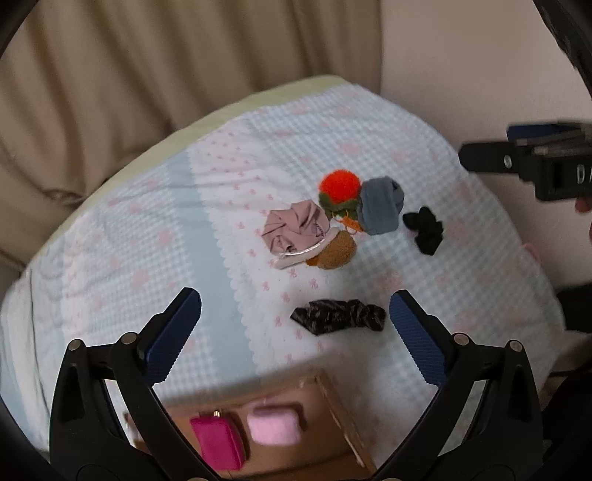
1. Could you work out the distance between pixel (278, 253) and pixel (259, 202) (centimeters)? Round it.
That's roughly 13 cm.
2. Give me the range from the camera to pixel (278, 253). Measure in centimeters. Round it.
Somewhere near 37 cm.
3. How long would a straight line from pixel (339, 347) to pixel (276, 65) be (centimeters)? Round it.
The distance is about 80 cm.
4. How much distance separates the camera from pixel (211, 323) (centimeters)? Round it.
Looks like 35 cm.
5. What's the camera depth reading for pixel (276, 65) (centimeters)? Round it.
It's about 62 cm away.
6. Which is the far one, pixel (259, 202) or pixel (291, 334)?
That would be pixel (259, 202).
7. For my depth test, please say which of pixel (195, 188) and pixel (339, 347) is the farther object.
Pixel (195, 188) lies farther out.
